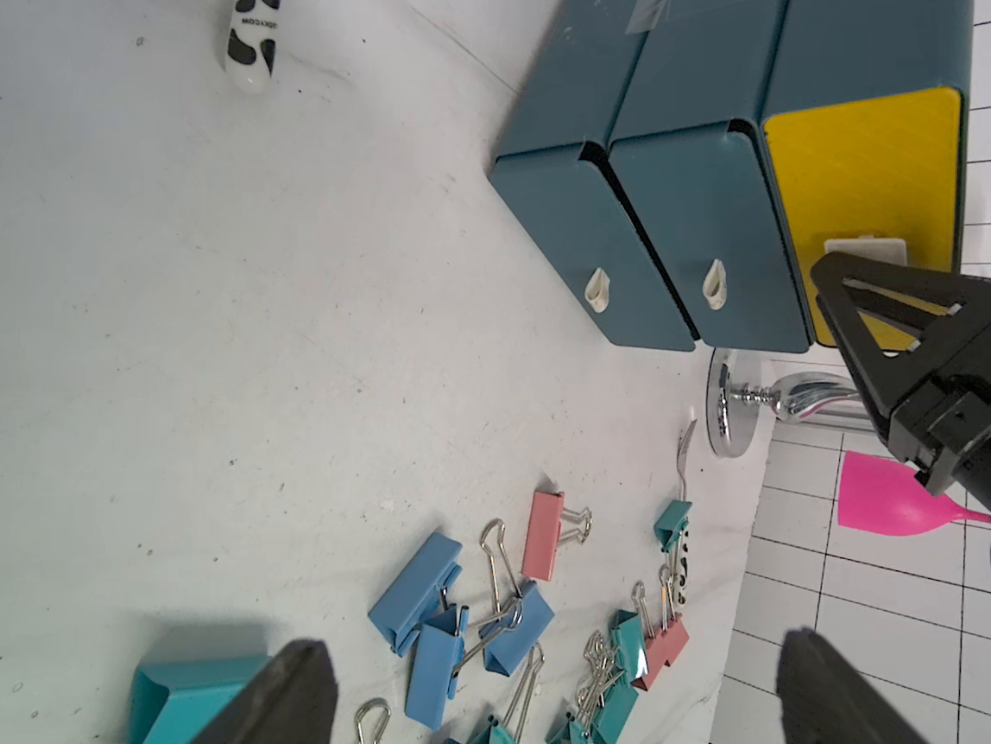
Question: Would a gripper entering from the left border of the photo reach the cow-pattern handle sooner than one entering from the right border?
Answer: yes

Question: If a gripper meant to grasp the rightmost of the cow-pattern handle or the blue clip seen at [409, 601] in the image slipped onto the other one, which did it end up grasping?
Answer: the cow-pattern handle

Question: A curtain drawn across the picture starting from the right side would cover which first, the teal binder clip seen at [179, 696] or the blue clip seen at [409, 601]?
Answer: the blue clip

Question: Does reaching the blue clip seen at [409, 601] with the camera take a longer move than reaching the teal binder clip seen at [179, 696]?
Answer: yes

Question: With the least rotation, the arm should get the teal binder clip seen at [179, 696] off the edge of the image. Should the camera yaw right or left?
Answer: right

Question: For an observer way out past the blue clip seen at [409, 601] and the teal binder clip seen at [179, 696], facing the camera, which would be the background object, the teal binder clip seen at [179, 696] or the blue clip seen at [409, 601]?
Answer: the teal binder clip

